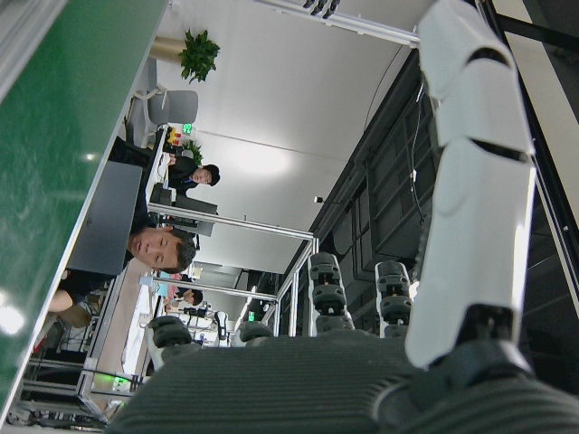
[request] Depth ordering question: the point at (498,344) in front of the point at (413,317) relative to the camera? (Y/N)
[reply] Y.
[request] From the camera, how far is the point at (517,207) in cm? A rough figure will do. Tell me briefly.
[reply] The point at (517,207) sits 11 cm from the camera.
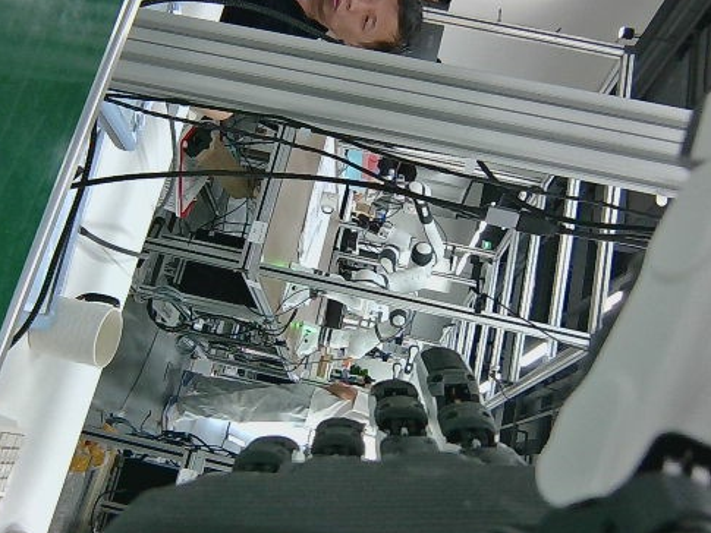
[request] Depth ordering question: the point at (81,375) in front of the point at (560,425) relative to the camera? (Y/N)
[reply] N.
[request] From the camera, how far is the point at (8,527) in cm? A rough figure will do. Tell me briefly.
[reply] The point at (8,527) sits 94 cm from the camera.
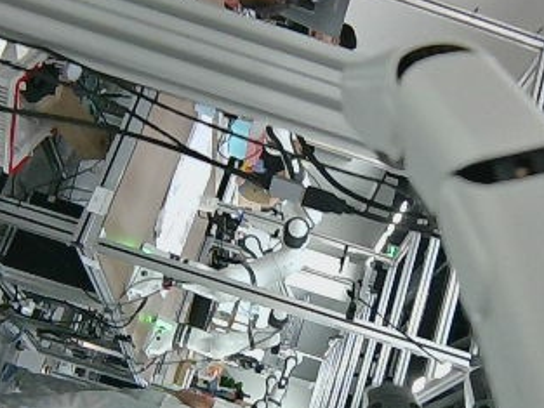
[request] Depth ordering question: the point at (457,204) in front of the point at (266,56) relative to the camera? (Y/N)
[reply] Y.
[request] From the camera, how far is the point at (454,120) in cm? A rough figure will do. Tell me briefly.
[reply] The point at (454,120) sits 21 cm from the camera.
